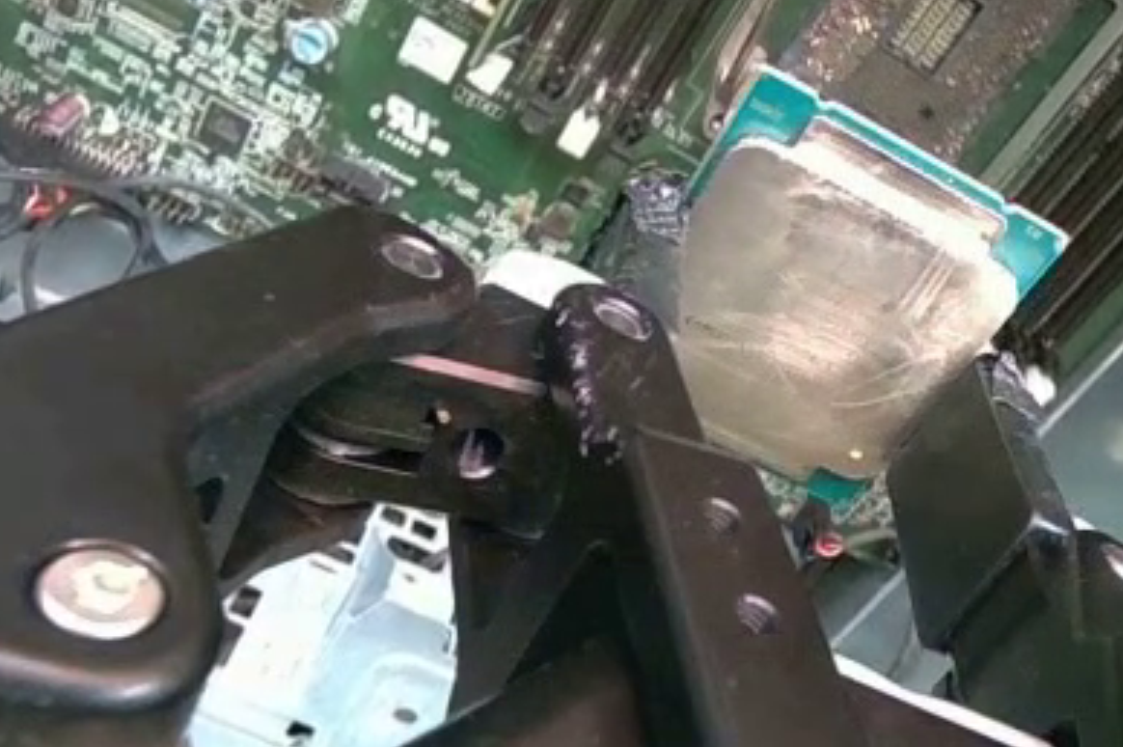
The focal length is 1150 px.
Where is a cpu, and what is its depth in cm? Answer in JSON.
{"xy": [861, 290], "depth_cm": 14.3}
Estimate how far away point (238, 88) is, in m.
0.27
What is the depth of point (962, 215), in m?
0.14
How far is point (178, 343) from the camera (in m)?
0.08
